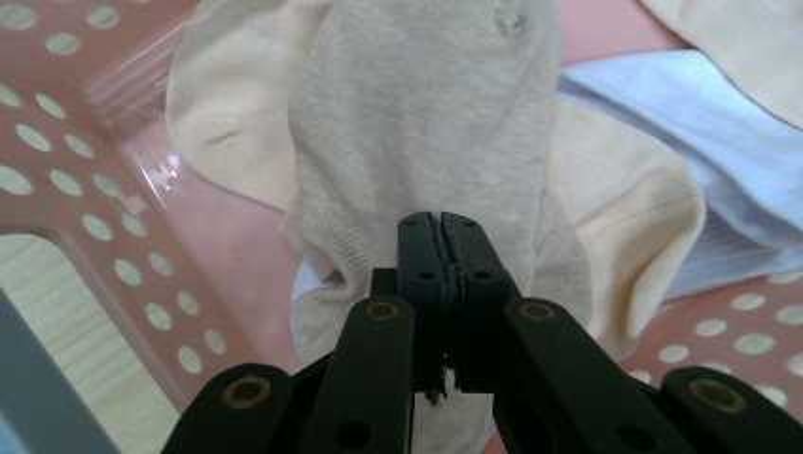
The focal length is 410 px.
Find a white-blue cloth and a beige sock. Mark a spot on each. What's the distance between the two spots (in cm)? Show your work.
White-blue cloth: pixel (665, 89), depth ~ 13.8 cm
Beige sock: pixel (241, 53), depth ~ 14.0 cm
Gap in the image plane ~ 14.5 cm
Depth gap = 14.0 - 13.8 = 0.2 cm
Distance = sqrt(gap in the image plane**2 + depth gap**2) = sqrt(14.5**2 + 0.2**2) = 14.5 cm
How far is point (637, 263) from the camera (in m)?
0.132
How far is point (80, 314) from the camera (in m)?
0.153
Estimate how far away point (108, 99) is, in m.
0.146
